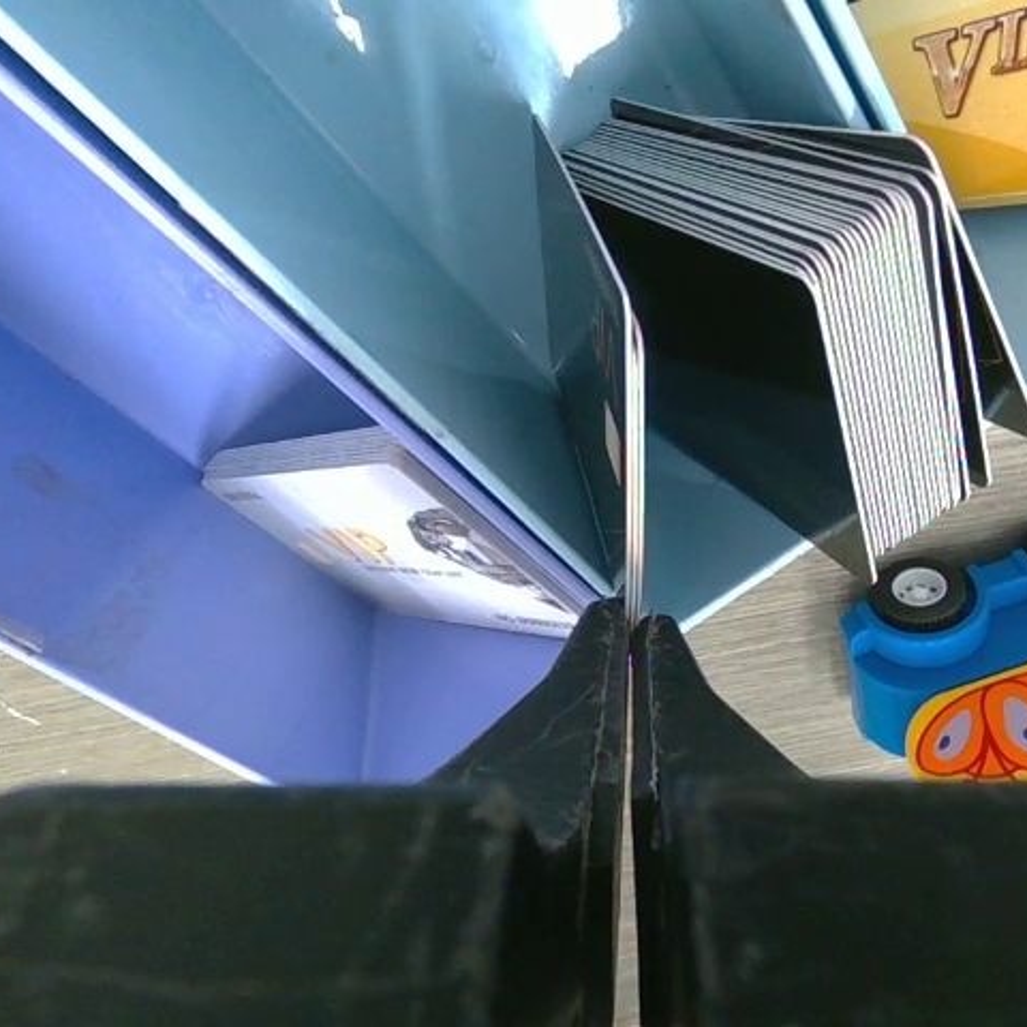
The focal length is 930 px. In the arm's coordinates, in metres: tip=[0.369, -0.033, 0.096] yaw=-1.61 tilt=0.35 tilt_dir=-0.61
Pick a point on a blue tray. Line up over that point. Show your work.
Blue tray: pixel (60, 322)
Spot straight below the gripper: (612, 557)
Offset right in the picture ≈ -0.101 m
Offset up in the picture ≈ 0.027 m
Picture right, in the arm's axes = (cos(yaw), sin(yaw)) = (cos(-1.61), sin(-1.61)) = (-0.039, -0.999)
Picture up, in the arm's axes = (-sin(yaw), cos(yaw)) = (0.999, -0.039)
Move = offset right * picture right + offset up * picture up = -0.101 * (-0.039, -0.999) + 0.027 * (0.999, -0.039) = (0.031, 0.100) m
Goal = tip + move = (0.369, -0.033) + (0.031, 0.100) = (0.400, 0.067) m
Length of the move = sqrt(0.031^2 + 0.100^2) = 0.105 m
Lined up to begin with (within 0.02 m)? 0.105 >= 0.02, so no
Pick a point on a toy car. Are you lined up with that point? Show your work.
Toy car: pixel (1008, 602)
Spot straight below the gripper: (612, 557)
Offset right in the picture ≈ 0.122 m
Offset up in the picture ≈ -0.069 m
Picture right, in the arm's axes = (cos(yaw), sin(yaw)) = (cos(-1.61), sin(-1.61)) = (-0.039, -0.999)
Picture up, in the arm's axes = (-sin(yaw), cos(yaw)) = (0.999, -0.039)
Move = offset right * picture right + offset up * picture up = 0.122 * (-0.039, -0.999) + (-0.069) * (0.999, -0.039) = (-0.074, -0.119) m
Goal = tip + move = (0.369, -0.033) + (-0.074, -0.119) = (0.295, -0.152) m
Length of the move = sqrt((-0.074)^2 + (-0.119)^2) = 0.140 m
Lined up (within 0.02 m)? 0.140 >= 0.02, so no
